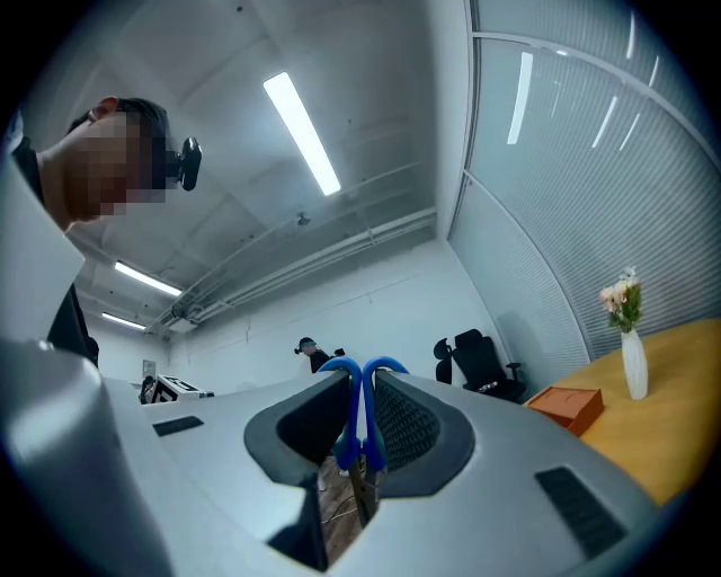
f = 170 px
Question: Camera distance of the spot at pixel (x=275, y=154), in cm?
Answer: It's 168.6cm away.

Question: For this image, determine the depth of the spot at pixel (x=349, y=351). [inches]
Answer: About 89.6in.

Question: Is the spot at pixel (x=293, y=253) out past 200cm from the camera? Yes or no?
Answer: Yes.

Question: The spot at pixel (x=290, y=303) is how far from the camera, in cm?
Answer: The depth is 281.8cm.

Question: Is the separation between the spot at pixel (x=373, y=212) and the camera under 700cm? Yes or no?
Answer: Yes.

